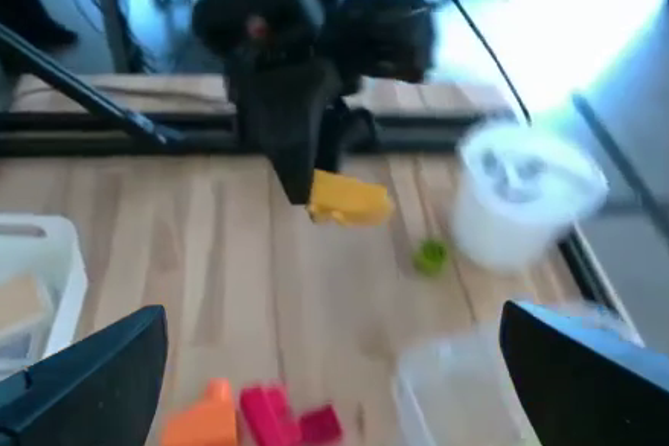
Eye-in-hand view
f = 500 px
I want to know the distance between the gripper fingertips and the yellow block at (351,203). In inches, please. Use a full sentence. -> Measured at the fingertips, my distance to the yellow block at (351,203) is 8.3 in.
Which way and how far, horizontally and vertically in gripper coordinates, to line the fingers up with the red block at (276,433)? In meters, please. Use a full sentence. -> The sideways and vertical offset from the gripper's axis to the red block at (276,433) is 0.030 m to the left and 0.237 m down.
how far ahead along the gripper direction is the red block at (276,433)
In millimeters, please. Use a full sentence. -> Depth-wise, along the approach, the red block at (276,433) lies in front of the fingers by 243 mm.
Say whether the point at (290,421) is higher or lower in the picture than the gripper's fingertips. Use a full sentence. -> In the picture, the point at (290,421) appears lower than the gripper's fingertips.
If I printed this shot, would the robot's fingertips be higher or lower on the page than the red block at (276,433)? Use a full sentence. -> In the shot, the robot's fingertips appear higher than the red block at (276,433).
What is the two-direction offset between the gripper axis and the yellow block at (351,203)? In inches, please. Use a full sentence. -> The alignment correction needed for the yellow block at (351,203) in the gripper's frame is 0.9 in to the right and 1.1 in down.
